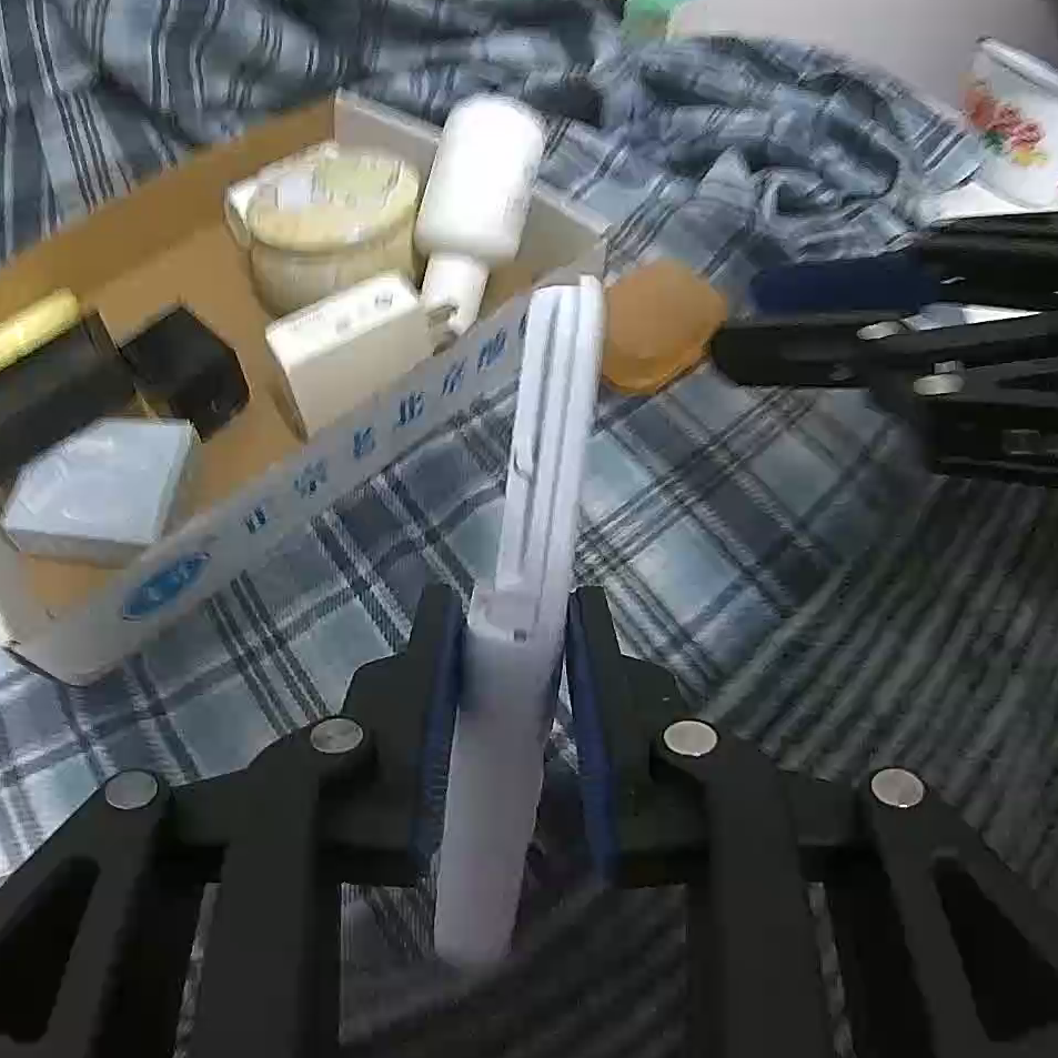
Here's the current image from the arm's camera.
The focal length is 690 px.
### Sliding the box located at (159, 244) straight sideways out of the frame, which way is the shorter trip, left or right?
left

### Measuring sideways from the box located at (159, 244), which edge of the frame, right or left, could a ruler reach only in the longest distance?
right

